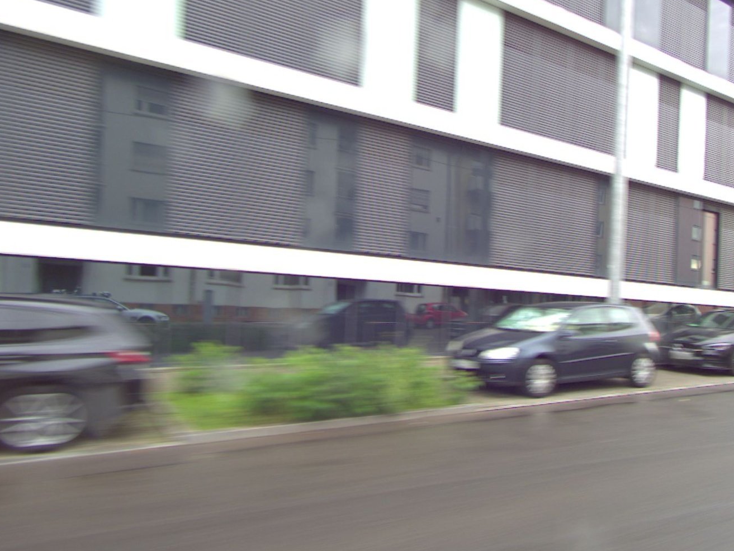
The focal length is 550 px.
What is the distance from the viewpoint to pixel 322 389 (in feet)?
22.0

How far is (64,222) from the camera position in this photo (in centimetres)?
1005

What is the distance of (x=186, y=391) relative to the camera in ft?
25.3

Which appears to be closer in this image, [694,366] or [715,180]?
[694,366]

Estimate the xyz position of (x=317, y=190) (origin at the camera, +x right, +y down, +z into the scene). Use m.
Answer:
(-1.06, -1.79, 12.22)

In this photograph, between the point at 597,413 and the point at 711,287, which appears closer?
the point at 597,413

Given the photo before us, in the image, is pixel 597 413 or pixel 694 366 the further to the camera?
pixel 694 366

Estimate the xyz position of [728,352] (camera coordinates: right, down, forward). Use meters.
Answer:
(7.71, 1.57, 11.45)

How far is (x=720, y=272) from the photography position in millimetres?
19936

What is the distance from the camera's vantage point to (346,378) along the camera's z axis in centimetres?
722

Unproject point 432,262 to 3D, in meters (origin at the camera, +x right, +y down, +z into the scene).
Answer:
(1.59, -0.30, 13.33)

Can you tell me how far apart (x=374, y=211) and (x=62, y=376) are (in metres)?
8.52

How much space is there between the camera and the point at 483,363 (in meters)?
8.72

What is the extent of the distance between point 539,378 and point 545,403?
649 millimetres

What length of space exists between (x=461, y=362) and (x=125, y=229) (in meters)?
6.57

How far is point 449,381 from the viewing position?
27.6 feet

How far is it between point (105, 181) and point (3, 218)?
1749mm

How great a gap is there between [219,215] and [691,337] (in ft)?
34.0

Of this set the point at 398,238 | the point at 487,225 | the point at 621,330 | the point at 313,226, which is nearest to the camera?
the point at 621,330

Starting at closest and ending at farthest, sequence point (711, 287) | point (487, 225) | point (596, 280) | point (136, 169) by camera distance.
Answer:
point (136, 169) → point (487, 225) → point (596, 280) → point (711, 287)

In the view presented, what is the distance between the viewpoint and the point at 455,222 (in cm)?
1403

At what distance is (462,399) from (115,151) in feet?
24.9

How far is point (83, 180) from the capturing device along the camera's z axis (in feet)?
33.2
